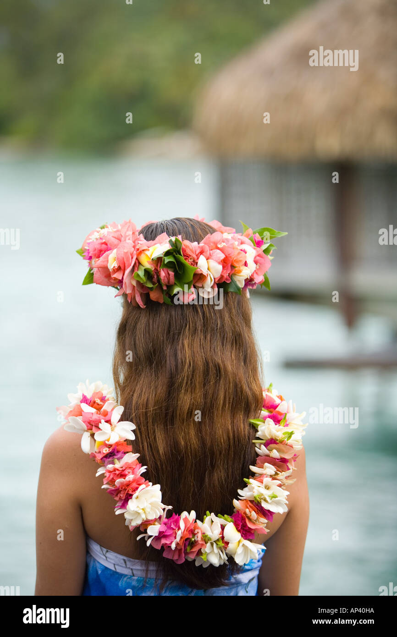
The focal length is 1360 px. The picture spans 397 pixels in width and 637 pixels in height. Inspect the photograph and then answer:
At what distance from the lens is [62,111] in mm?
35906

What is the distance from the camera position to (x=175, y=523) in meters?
2.95

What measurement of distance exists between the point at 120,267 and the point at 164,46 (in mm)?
30528

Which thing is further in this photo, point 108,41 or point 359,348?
point 108,41

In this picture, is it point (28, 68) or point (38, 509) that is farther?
point (28, 68)

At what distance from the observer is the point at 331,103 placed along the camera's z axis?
1045 centimetres

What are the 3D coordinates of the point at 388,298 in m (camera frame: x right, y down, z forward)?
(1.50, -0.16, 10.76)

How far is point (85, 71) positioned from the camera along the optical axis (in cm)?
3569

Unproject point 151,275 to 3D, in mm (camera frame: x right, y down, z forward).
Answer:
(-101, -92, 2924)

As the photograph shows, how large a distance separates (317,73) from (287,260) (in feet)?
5.46

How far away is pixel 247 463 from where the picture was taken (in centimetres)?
310

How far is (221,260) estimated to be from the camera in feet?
9.84

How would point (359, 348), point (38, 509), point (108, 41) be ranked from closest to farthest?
point (38, 509)
point (359, 348)
point (108, 41)

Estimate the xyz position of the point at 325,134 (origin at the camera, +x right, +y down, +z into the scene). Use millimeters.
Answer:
(981, -1420, 10453)

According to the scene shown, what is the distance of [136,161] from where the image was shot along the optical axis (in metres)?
28.9

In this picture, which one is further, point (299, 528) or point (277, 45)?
point (277, 45)

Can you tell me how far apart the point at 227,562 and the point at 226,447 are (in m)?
0.28

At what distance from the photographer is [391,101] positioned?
10.2m

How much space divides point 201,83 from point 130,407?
25867 mm

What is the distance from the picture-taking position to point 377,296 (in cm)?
1085

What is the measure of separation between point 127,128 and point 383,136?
24.7 m

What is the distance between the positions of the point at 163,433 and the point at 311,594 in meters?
4.54

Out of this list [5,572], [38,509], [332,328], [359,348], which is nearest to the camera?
[38,509]
